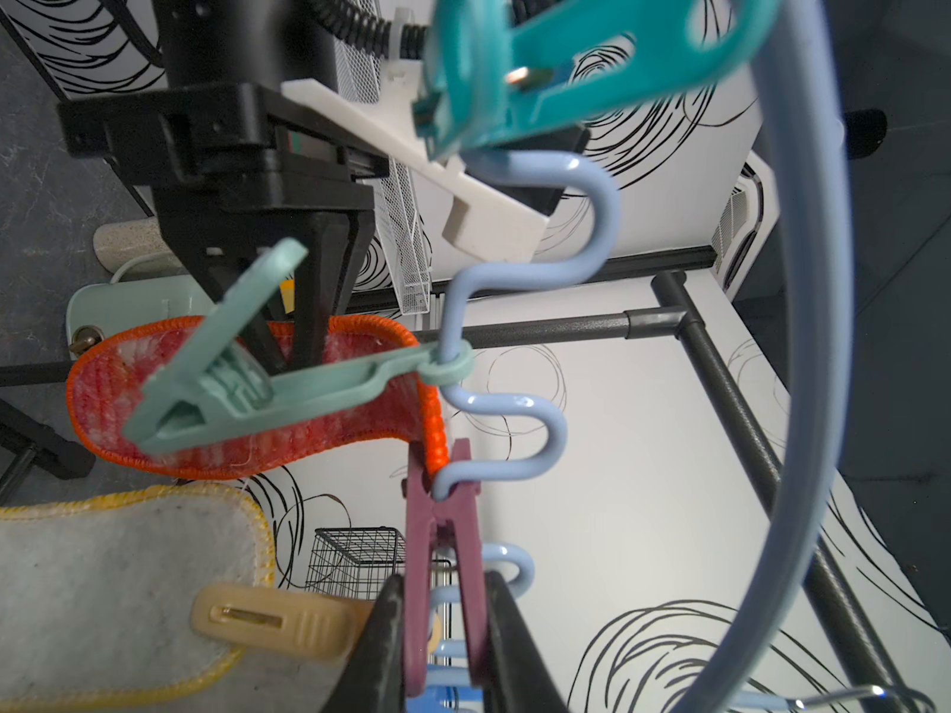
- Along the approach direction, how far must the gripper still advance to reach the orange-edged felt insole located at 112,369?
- 10.4 cm or so.
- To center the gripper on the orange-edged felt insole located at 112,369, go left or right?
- Looks like left.
